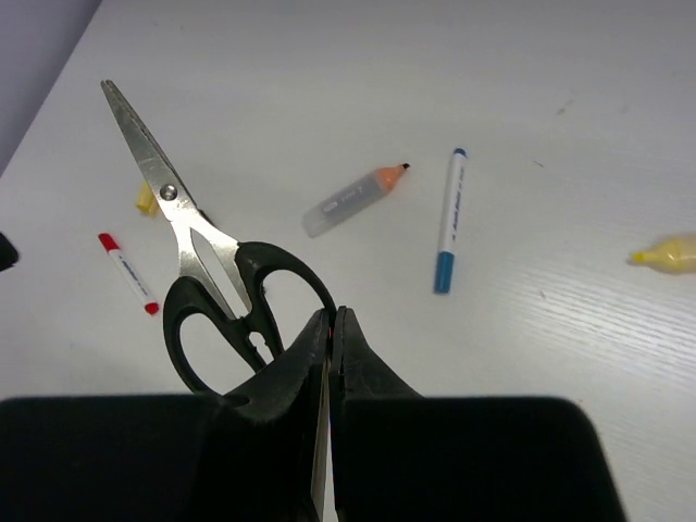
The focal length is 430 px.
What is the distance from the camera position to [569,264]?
309mm

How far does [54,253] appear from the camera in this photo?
485mm

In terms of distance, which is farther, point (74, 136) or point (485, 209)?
point (74, 136)

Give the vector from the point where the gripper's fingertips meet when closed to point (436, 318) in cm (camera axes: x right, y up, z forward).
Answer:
(7.1, -2.2, 17.8)

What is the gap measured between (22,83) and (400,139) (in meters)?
0.542

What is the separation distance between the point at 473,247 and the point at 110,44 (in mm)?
566

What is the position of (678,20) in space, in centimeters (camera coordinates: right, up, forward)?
(26.0, 19.4, 33.8)

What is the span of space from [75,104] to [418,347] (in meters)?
0.548

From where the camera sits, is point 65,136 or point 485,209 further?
point 65,136

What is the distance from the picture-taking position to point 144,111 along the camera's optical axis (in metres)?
0.511

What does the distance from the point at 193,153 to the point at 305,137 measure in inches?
5.21

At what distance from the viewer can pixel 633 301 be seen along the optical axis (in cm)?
28.8

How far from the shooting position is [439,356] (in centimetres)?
31.8

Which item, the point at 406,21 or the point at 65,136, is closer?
the point at 406,21

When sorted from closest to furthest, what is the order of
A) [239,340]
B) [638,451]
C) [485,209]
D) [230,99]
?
1. [239,340]
2. [638,451]
3. [485,209]
4. [230,99]

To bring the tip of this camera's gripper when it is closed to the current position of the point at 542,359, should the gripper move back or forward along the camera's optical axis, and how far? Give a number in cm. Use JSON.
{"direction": "forward", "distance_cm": 14.6}

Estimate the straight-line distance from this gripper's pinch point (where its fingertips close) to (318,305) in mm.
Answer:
214

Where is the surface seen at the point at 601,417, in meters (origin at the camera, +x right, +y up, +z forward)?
(0.162, -0.099, 0.274)

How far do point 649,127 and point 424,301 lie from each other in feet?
0.702

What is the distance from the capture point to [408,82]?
402 millimetres

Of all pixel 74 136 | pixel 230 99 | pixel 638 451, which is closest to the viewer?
pixel 638 451

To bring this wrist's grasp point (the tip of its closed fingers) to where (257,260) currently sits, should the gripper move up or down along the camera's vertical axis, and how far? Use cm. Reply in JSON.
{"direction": "up", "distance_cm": 2.0}

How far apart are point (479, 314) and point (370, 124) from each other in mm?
203

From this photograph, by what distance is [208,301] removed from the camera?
143 mm

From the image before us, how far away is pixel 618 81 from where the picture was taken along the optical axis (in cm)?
33.9

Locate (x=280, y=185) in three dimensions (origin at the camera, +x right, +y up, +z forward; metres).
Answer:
(-0.067, 0.076, 0.413)

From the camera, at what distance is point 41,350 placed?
1.462 ft
